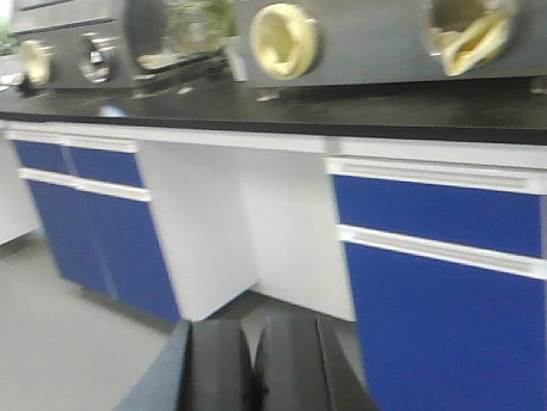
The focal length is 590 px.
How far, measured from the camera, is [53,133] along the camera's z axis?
1834 millimetres

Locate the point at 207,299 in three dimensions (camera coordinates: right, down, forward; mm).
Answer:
(-204, 290, 1811)

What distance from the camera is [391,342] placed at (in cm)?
119.8

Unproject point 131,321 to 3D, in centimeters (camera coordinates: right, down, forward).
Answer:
(-48.7, 40.2, 201.7)

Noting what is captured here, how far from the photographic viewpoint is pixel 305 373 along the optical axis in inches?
3.96

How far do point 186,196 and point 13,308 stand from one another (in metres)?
1.036

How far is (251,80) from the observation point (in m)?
1.324

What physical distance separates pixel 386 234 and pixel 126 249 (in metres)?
0.999

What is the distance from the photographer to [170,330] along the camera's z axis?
1.922 metres

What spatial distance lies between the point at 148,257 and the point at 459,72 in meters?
1.101

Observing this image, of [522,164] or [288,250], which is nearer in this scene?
[522,164]

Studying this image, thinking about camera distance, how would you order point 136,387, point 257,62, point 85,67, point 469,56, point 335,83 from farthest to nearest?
1. point 85,67
2. point 257,62
3. point 335,83
4. point 469,56
5. point 136,387

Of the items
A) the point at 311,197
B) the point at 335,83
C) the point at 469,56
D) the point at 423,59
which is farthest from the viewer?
the point at 311,197

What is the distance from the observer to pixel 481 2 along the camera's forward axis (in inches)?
37.43

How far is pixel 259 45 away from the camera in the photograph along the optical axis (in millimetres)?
1245

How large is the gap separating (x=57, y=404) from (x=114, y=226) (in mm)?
537

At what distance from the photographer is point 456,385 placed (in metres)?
1.129

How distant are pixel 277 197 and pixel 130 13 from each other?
2.236 ft

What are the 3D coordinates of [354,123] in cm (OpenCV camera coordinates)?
(14.0, -14.2, 102.9)

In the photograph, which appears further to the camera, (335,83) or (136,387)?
(335,83)

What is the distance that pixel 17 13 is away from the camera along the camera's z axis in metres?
2.001

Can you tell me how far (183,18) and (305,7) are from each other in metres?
0.765

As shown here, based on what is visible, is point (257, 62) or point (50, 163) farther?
point (50, 163)
